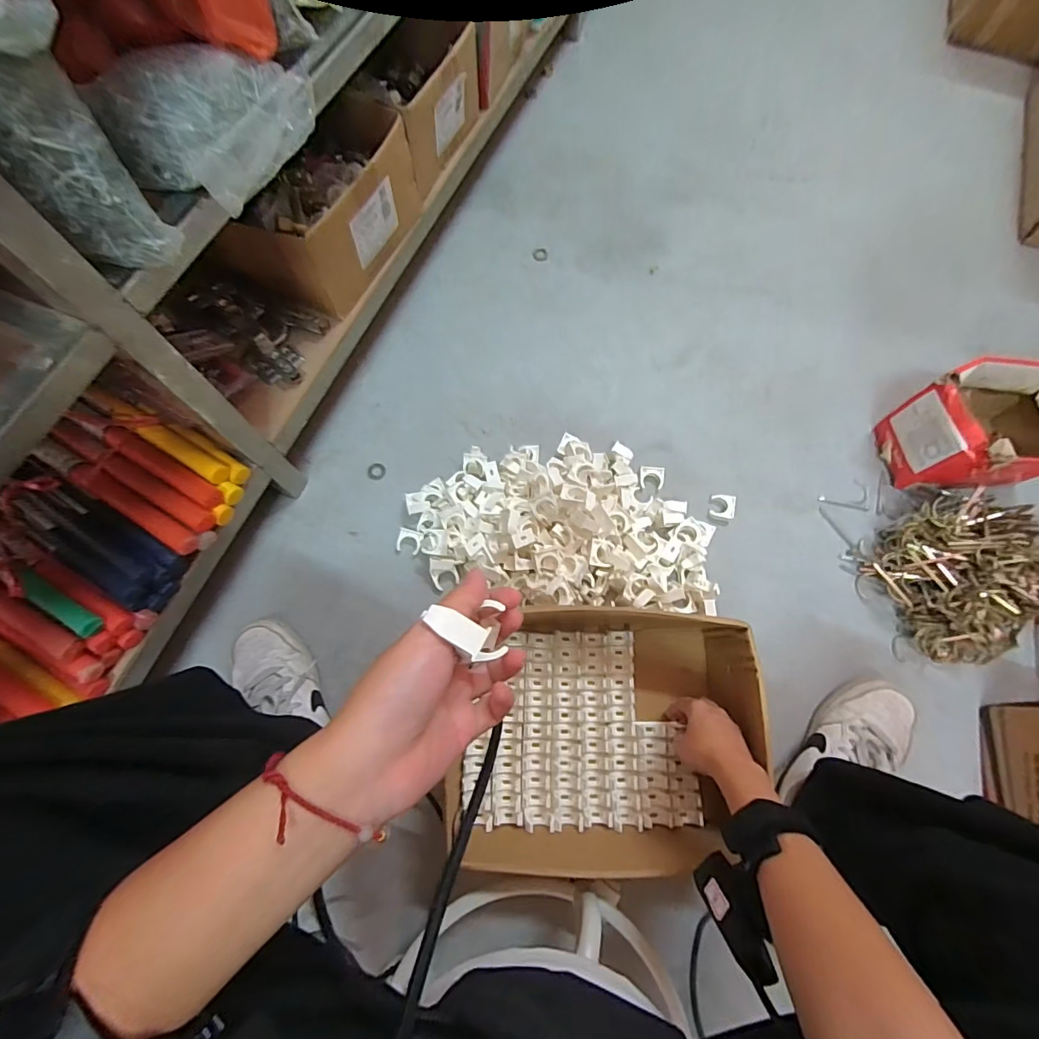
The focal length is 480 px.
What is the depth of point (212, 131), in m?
0.349
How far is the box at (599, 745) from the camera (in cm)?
51.2
